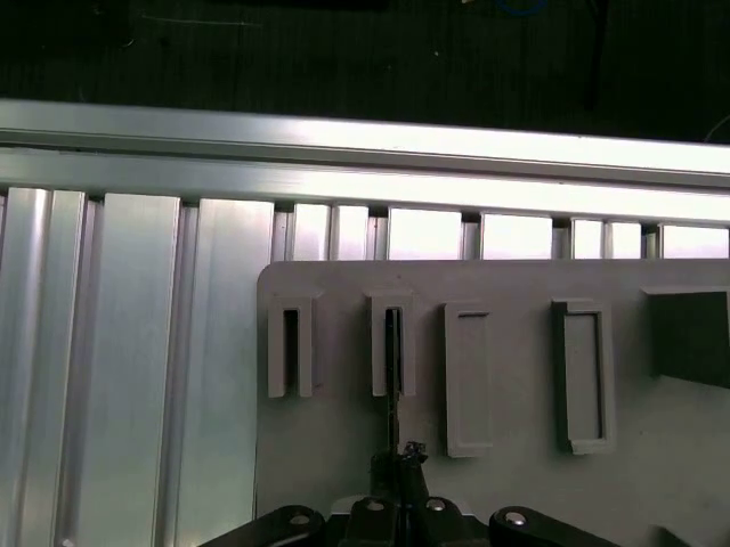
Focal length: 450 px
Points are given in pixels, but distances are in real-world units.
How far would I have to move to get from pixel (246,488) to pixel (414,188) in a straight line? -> Approximately 14 cm.
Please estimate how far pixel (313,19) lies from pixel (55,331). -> Approximately 105 cm.
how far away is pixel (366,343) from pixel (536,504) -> Approximately 9 cm.
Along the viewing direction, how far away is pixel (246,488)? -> Approximately 18 cm.
